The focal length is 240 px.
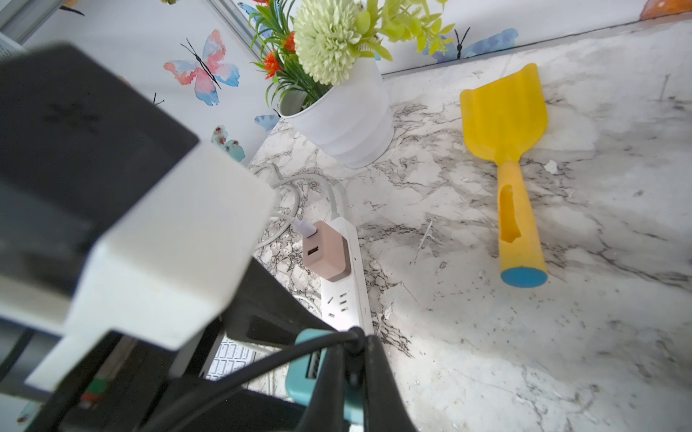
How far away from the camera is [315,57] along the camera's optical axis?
205mm

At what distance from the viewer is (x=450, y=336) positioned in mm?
188

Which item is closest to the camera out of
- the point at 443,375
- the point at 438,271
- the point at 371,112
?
the point at 443,375

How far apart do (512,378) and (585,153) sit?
171 millimetres

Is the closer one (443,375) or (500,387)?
(500,387)

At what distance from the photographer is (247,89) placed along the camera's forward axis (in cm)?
63.3

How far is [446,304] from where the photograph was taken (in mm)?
200

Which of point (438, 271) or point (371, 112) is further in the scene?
point (371, 112)

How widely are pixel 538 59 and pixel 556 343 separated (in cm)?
26.9

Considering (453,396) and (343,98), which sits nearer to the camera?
(453,396)

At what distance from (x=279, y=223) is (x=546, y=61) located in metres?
0.391

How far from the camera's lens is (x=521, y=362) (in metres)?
0.158

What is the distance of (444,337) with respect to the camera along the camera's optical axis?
190mm

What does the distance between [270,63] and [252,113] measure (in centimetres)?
44.2

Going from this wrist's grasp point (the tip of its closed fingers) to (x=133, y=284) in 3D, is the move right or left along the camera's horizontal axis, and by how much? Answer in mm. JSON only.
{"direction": "left", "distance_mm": 33}

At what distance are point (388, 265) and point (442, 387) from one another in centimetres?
10.3

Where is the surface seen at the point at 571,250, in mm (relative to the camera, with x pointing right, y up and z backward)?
(158, -24, -170)

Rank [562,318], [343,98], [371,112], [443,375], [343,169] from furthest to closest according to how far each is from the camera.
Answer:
[343,169]
[371,112]
[343,98]
[443,375]
[562,318]

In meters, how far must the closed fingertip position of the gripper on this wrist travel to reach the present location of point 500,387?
0.130

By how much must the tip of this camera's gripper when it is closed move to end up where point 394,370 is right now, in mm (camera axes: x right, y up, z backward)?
(38, -69, -104)

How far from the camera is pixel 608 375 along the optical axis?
0.135 meters

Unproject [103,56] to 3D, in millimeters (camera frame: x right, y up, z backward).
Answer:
(-473, 286, -468)

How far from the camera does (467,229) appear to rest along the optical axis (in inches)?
8.62

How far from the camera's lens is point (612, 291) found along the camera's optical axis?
0.491 ft

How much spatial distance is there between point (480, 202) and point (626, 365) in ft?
0.428

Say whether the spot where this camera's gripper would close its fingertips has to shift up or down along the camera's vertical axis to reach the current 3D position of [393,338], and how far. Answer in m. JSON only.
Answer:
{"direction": "down", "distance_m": 0.050}

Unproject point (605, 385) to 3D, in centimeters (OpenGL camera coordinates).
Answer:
(14.3, -8.9, -13.4)
